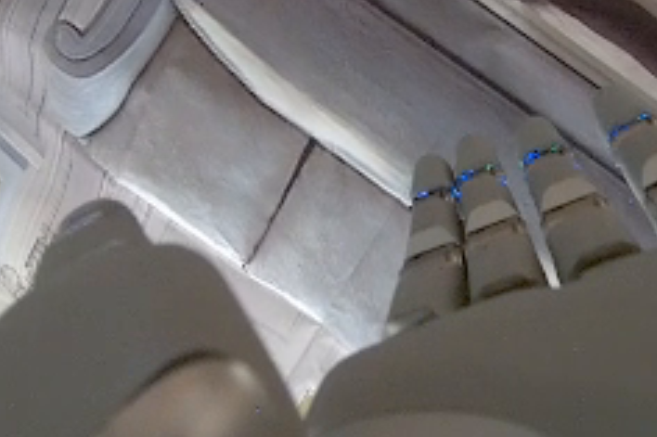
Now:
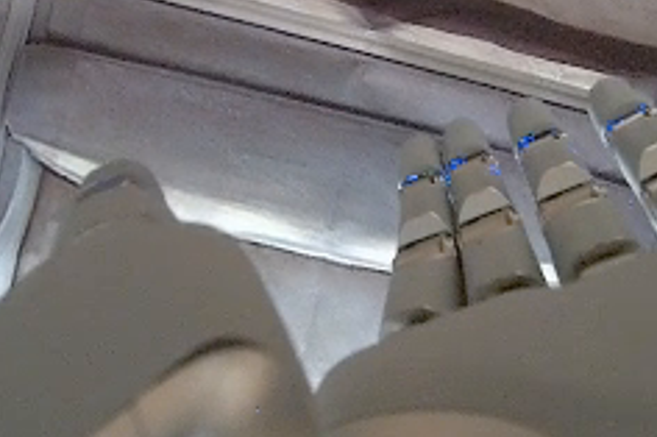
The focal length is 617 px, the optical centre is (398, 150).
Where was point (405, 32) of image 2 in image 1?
[550, 14]
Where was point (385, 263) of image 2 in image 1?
hidden
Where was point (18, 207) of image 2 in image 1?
[146, 41]
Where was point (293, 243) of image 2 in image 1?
[373, 173]
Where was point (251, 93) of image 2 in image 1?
[385, 18]
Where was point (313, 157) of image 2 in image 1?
[421, 101]
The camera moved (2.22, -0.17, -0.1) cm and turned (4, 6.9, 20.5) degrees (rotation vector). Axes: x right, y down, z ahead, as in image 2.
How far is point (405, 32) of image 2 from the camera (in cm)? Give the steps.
In image 1: (550, 14)
Lens distortion: small, but non-square pixels can throw off triangulation
Depth by eye ≈ 53.4 cm
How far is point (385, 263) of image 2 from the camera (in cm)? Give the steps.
In image 1: hidden, so can't triangulate
Depth by eye ≈ 54.6 cm
